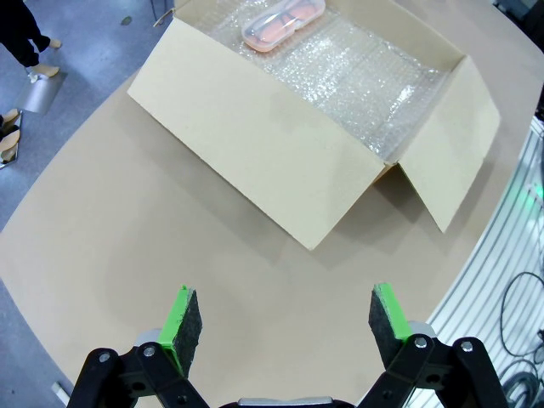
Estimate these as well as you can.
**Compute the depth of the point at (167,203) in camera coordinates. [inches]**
16.1 inches

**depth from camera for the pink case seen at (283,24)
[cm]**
43.5 centimeters

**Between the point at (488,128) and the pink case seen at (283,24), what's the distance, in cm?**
35.8 centimeters

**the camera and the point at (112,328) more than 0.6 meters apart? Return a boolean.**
False

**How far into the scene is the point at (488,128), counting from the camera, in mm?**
368 millimeters

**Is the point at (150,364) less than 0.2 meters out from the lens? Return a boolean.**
True

